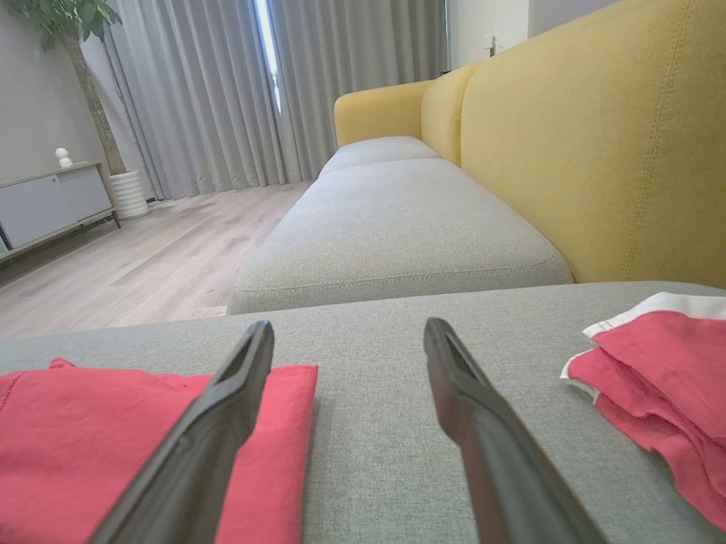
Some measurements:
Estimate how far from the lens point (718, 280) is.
Point (718, 280) sits 19 inches from the camera.
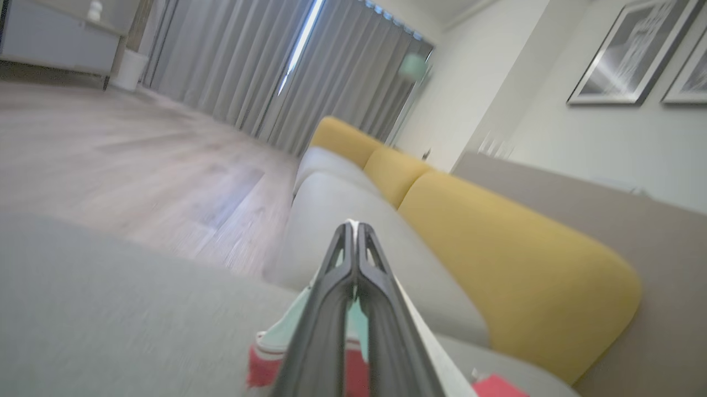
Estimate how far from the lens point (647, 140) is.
Point (647, 140) sits 43 inches from the camera.
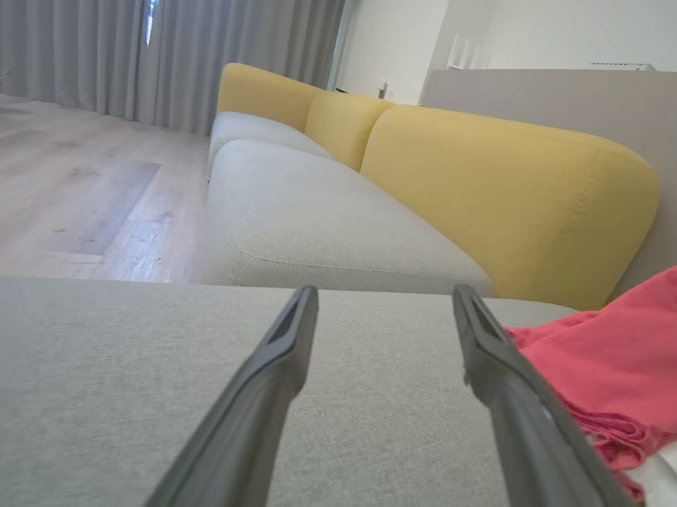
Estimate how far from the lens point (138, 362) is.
Point (138, 362) sits 9 inches from the camera.
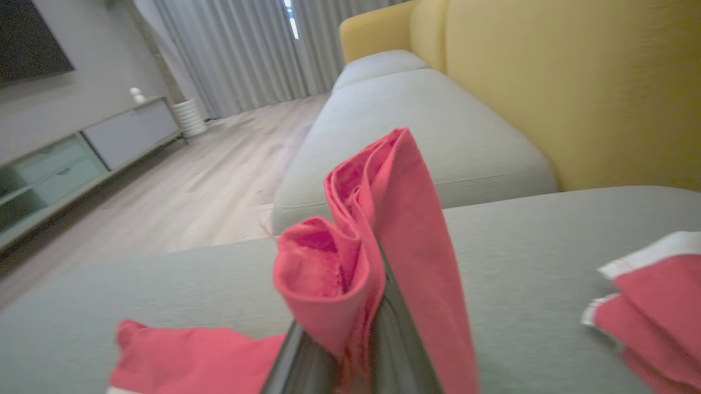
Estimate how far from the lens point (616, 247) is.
Point (616, 247) sits 9 inches from the camera.
